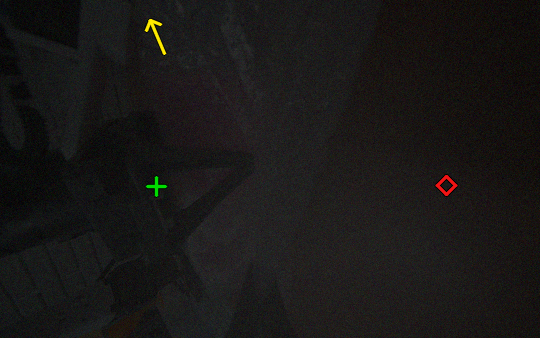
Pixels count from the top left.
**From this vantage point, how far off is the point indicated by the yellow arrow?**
~10.0 centimeters

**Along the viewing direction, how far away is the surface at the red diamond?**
~10.2 centimeters

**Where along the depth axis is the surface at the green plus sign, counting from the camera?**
~10.3 centimeters

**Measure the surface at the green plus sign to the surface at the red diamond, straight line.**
~15.7 centimeters

